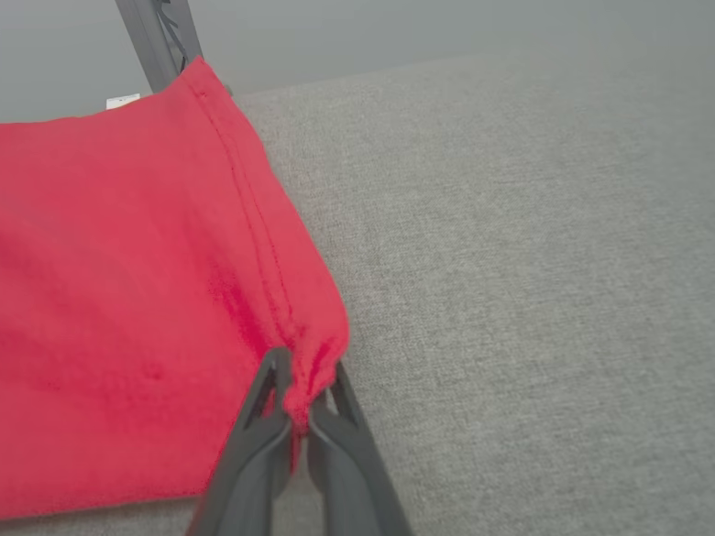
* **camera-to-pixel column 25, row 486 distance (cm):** 10.9
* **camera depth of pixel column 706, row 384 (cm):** 14.0
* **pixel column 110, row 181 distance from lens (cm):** 18.2
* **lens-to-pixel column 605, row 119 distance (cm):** 23.5
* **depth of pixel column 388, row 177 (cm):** 20.6
